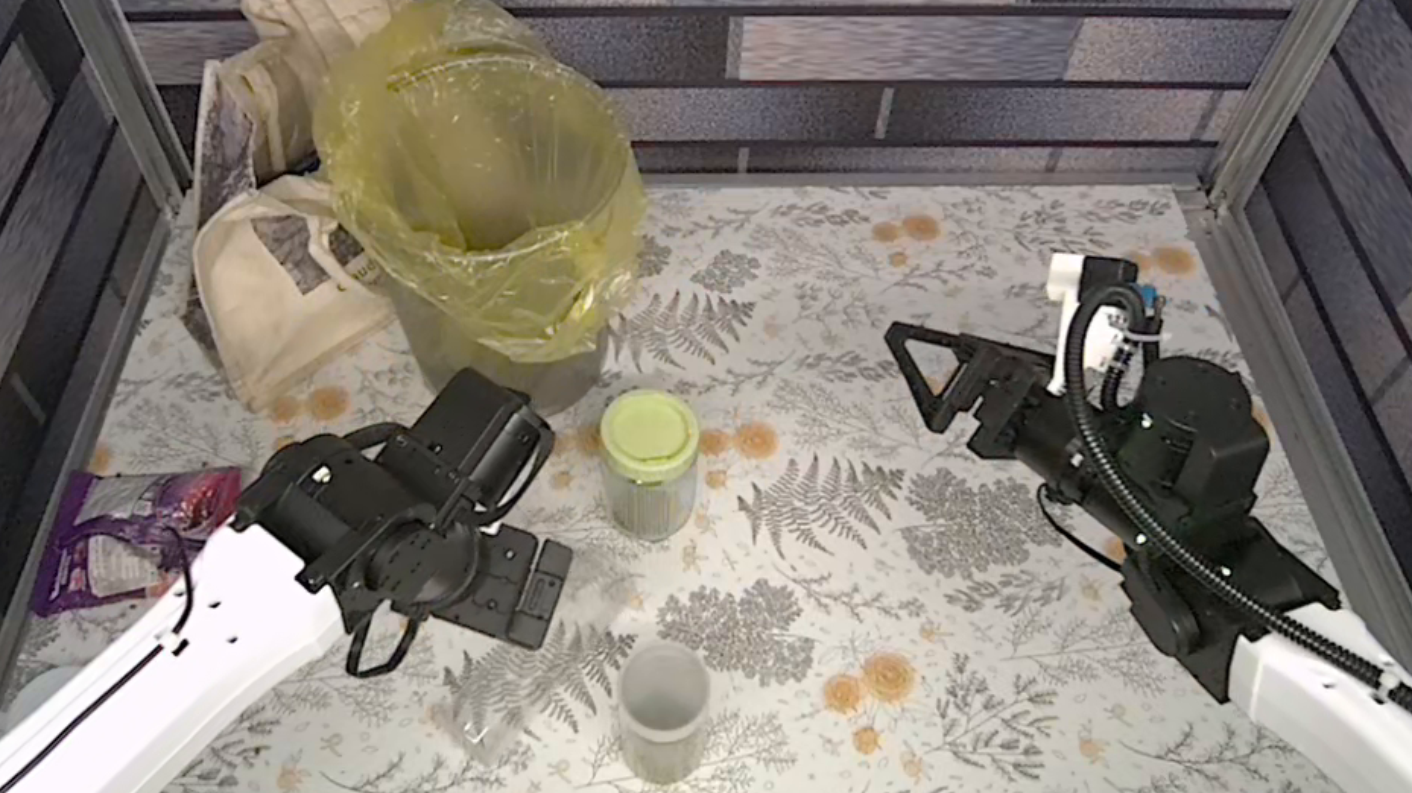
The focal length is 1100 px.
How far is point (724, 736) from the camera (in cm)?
85.6
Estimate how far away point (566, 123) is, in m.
0.977
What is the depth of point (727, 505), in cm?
98.6
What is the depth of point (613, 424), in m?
0.882
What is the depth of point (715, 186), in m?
1.247
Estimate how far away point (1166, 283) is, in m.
1.148
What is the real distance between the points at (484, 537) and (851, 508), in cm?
42.0
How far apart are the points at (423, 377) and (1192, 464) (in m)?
0.686
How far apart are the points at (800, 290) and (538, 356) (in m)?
0.349
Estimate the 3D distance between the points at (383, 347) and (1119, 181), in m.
0.838
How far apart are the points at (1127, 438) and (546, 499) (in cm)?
53.1
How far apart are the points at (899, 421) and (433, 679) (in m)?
0.476
